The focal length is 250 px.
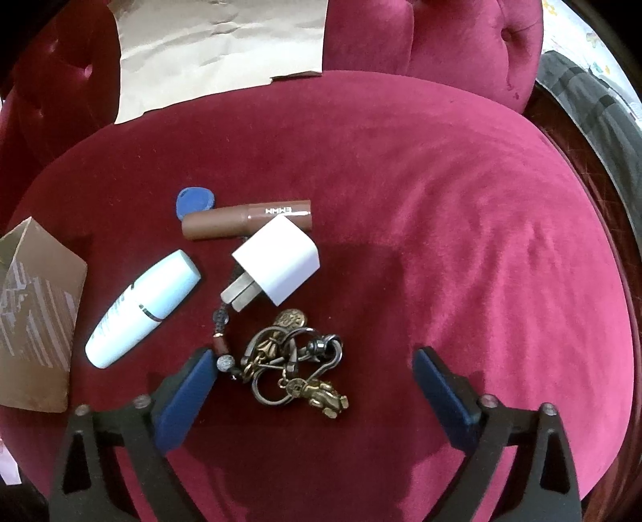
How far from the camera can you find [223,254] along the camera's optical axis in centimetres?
13.1

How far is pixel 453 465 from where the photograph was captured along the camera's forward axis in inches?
3.45

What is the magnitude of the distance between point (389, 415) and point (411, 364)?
0.027 m

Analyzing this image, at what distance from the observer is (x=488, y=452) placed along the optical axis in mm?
42

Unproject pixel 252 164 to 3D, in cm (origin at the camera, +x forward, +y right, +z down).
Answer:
(15.8, -4.6, -8.0)

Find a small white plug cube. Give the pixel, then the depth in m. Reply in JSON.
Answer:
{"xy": [277, 267], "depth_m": 0.101}

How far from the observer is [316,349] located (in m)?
0.106

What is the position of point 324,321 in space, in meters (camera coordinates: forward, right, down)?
(0.118, 0.004, 0.021)

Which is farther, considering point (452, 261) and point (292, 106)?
point (292, 106)

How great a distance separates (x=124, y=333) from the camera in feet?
0.315

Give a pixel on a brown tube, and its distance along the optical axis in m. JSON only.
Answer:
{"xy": [247, 220], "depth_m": 0.124}

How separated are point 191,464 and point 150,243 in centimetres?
13.6

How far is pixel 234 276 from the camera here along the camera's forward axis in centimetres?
12.2

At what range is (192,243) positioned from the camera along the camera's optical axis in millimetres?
134

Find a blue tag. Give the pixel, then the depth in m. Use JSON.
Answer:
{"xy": [195, 201], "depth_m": 0.142}

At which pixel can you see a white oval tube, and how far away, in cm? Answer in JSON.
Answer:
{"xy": [145, 307], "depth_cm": 9.9}

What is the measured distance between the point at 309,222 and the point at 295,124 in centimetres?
11.4

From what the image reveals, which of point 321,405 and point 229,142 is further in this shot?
point 229,142

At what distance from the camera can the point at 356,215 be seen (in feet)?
0.460

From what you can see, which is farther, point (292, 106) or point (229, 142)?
point (292, 106)

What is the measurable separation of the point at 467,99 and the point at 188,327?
403mm
